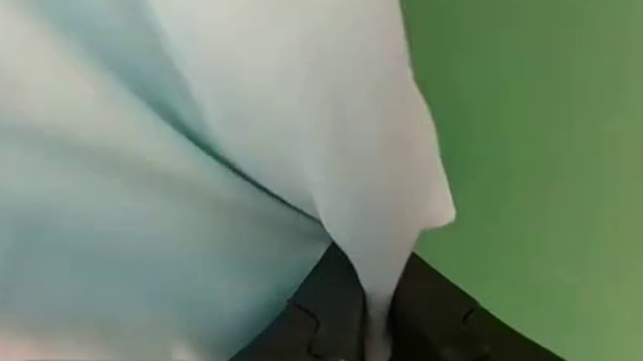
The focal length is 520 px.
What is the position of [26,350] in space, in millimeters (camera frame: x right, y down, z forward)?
(-90, 52, 155)

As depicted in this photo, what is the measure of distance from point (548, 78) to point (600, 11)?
25mm

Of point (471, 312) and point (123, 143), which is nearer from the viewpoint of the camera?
point (471, 312)

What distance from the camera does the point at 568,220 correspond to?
0.578 feet

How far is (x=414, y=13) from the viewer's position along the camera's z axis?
158mm

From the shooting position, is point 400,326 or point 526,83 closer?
point 400,326

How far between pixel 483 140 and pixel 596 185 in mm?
42

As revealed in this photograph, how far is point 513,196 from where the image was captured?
0.173 m

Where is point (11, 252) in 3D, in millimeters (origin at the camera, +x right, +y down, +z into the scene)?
(-92, 21, 149)

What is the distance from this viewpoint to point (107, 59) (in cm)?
13.4

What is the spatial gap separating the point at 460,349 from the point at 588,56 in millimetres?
137

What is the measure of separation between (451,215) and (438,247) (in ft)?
0.040

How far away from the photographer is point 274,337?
0.207 ft

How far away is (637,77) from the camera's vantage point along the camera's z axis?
0.167 meters

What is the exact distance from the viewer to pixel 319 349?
6.1 cm

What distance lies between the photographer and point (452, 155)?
16.9 cm

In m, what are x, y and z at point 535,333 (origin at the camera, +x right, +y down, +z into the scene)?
(0.076, 0.054, 0.185)

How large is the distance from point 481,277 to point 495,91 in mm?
63

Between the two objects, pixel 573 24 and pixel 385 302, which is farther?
pixel 573 24

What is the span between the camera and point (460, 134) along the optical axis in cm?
16.8
